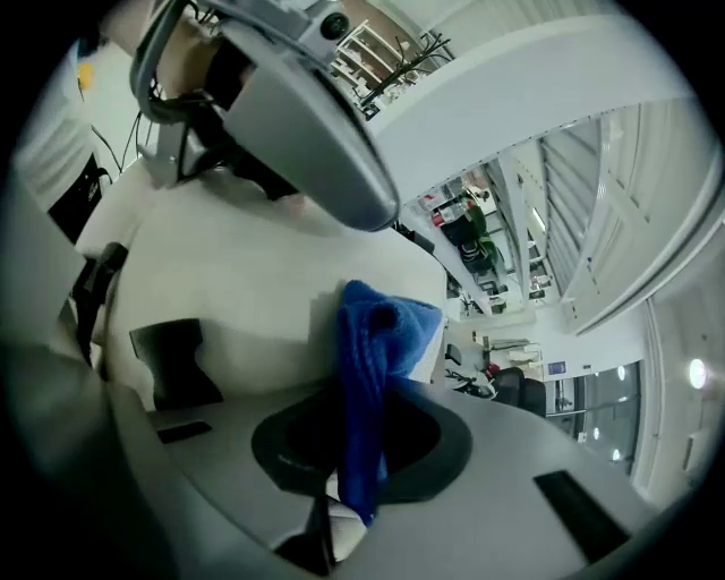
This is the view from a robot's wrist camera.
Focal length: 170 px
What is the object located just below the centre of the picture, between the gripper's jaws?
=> A piece of fabric
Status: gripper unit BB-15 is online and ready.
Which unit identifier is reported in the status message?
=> BB-15
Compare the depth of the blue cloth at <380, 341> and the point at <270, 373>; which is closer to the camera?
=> point at <270, 373>
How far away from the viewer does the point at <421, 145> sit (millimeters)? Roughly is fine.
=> 327
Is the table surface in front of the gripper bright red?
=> No, the table surface is not red; it is a pale, off-white colour.
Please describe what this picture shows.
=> A fisheye view from a robot's wrist or hand-held gripper shows a workspace with a pale table, grey equipment overhead and a brightly lit room in the background.
